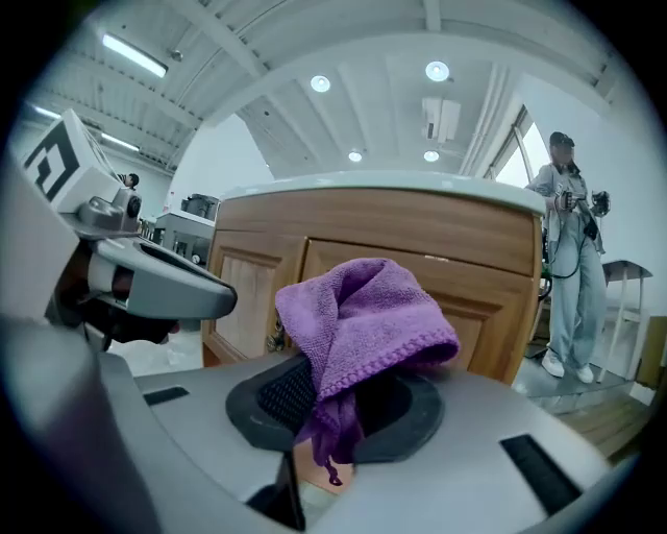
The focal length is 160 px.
From this vantage point, how far off is the surface at x=240, y=155? 116.2 inches.
the depth at the surface at x=233, y=156? 109.7 inches.
What's the as-the-crow-flies distance from the surface at x=216, y=187 to the surface at x=396, y=204? 153.1 inches.
Which one is closer to the lens, the surface at x=448, y=290 or the surface at x=310, y=347, in this image? The surface at x=310, y=347.
Depth estimate for the surface at x=396, y=204, please. 6.6 inches.
is the camera less than 40 inches away from the surface at x=216, y=187
True or false? False.
I want to know how far the surface at x=350, y=275 is from the camera. 4.2 inches.
